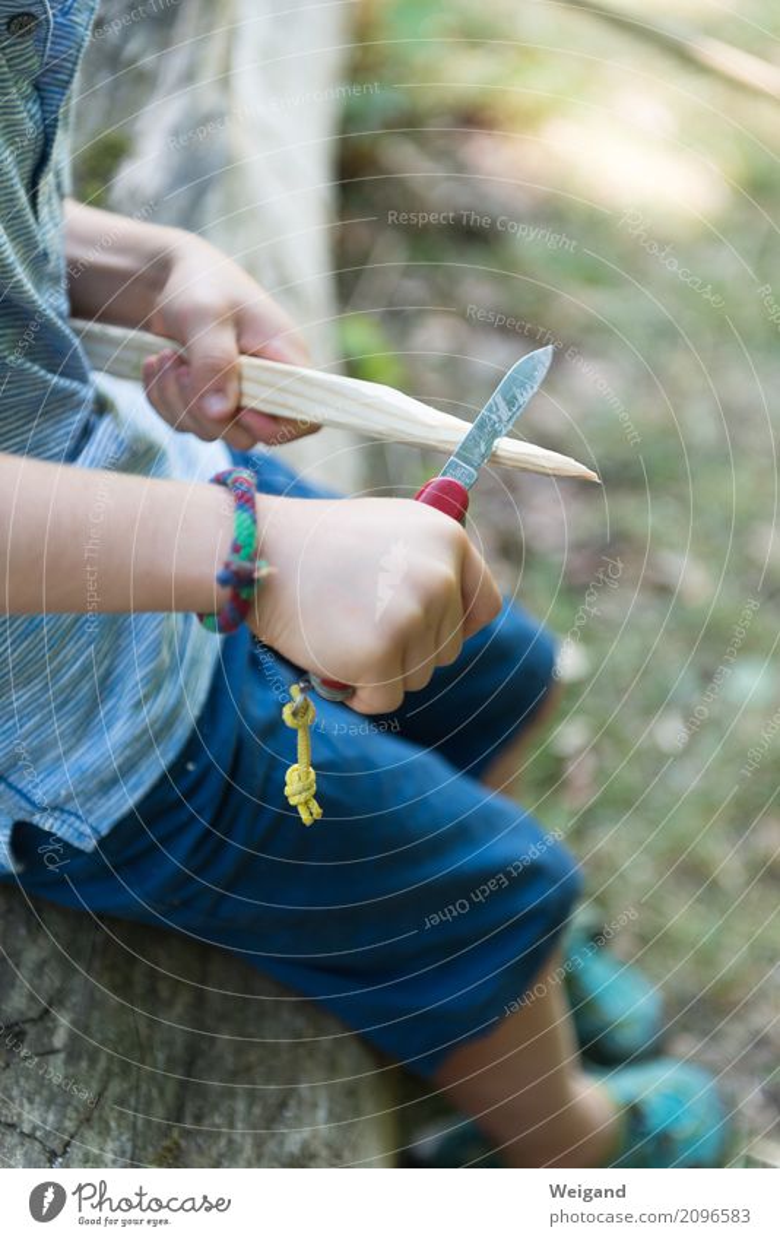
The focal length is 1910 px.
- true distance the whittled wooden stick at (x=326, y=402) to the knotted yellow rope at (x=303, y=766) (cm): 12
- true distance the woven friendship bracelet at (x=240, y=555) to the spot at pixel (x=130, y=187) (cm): 41
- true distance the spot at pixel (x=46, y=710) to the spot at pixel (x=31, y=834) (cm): 5
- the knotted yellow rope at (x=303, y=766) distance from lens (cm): 64
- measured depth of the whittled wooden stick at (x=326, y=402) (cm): 64
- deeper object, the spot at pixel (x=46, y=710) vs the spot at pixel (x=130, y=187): spot at pixel (x=130, y=187)
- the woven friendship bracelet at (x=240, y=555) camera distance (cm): 59
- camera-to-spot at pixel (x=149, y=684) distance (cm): 68
